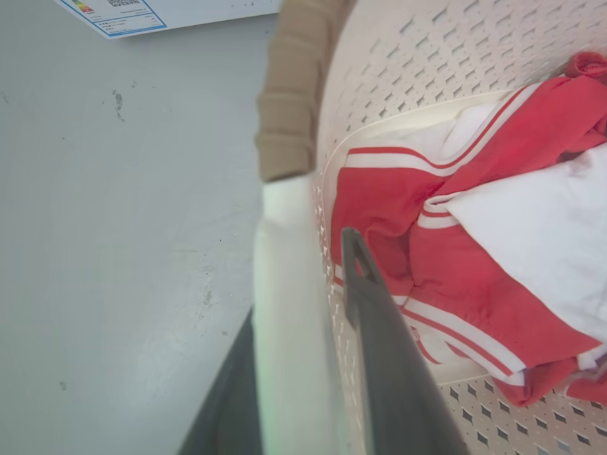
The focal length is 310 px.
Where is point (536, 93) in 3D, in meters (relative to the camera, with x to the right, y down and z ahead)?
(0.154, -0.089, 0.185)

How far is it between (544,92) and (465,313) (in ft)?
0.509

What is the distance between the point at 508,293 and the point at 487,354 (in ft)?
0.130

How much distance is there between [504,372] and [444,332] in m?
0.040

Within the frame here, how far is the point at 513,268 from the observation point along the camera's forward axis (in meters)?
0.168

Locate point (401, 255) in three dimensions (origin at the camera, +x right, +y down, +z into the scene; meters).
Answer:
(0.062, 0.018, 0.193)

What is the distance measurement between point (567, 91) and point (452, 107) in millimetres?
72

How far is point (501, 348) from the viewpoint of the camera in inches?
6.94

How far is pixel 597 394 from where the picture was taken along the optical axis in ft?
0.557

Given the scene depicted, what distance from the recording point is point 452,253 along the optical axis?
17.9 cm

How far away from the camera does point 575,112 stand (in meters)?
0.175

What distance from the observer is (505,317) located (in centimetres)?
17.6

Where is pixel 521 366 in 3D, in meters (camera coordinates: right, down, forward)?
(0.129, 0.084, 0.172)

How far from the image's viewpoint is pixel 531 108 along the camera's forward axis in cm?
18.3

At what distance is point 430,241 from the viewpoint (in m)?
0.182

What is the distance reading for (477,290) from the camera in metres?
0.183
